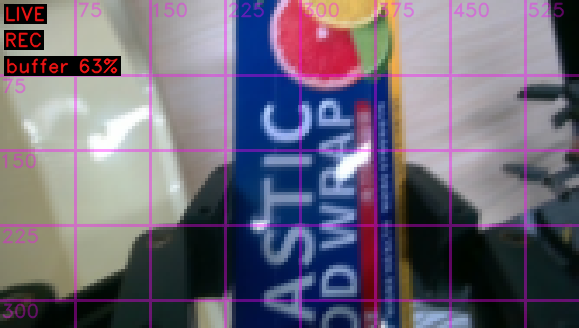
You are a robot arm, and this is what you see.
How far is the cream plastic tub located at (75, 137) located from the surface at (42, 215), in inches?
About 3.2 inches apart.

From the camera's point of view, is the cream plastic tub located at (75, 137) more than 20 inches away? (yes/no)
No.

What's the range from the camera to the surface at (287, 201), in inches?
3.4 inches.

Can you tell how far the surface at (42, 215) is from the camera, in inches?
Maybe 11.3 inches.

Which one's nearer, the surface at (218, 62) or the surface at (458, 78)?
The nearer one is the surface at (218, 62).

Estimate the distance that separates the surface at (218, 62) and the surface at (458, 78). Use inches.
Somewhere around 12.9 inches.

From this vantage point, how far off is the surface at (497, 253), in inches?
Its depth is about 2.4 inches.

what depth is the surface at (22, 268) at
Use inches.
Roughly 9.7 inches from the viewpoint.

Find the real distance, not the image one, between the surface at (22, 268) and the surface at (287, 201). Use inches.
I get 11.2 inches.

